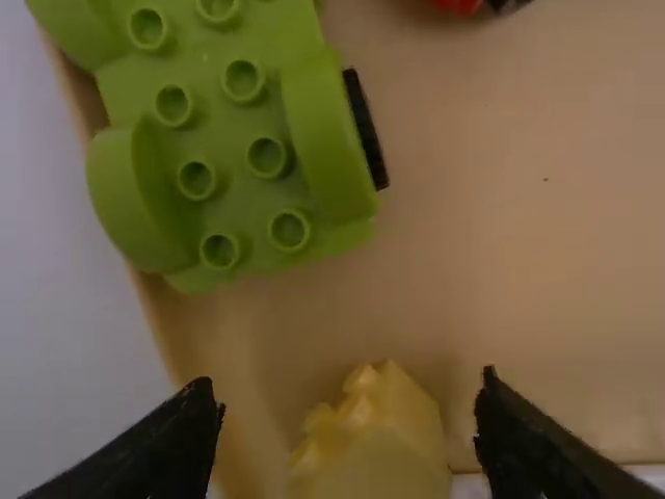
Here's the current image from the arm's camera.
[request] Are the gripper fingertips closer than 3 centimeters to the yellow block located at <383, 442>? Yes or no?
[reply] yes
